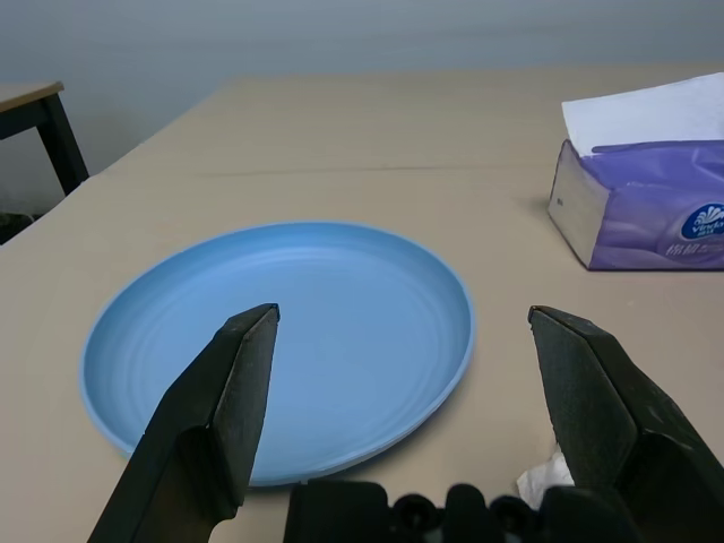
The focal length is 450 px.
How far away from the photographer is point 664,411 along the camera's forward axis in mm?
75

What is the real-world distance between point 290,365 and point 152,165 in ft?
1.256

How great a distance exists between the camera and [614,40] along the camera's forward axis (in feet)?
3.996

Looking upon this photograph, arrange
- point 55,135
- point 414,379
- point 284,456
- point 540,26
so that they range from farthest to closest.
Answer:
point 540,26
point 55,135
point 414,379
point 284,456

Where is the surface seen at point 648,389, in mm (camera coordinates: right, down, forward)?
(52, 21, 79)

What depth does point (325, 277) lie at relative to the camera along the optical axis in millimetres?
278

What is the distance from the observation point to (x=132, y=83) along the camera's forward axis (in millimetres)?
1355

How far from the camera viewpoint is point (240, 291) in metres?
0.269

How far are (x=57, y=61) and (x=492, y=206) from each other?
1.520 metres

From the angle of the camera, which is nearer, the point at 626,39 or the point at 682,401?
the point at 682,401

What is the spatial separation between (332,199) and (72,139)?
0.969 m

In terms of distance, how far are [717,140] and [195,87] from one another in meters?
1.390

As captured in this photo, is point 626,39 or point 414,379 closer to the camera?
point 414,379

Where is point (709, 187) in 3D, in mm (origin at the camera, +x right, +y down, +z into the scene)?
(204, -50, 259)

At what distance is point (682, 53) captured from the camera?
4.039 ft

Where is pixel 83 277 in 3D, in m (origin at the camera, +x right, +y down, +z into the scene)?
(-0.192, 0.003, 0.304)

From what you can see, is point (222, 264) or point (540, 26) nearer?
point (222, 264)

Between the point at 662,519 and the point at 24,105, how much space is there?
3.994 feet

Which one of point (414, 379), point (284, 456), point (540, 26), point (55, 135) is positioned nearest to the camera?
point (284, 456)

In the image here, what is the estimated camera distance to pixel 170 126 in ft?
2.134

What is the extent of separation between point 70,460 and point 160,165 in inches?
15.27

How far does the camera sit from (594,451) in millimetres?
85

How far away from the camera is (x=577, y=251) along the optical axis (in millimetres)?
298
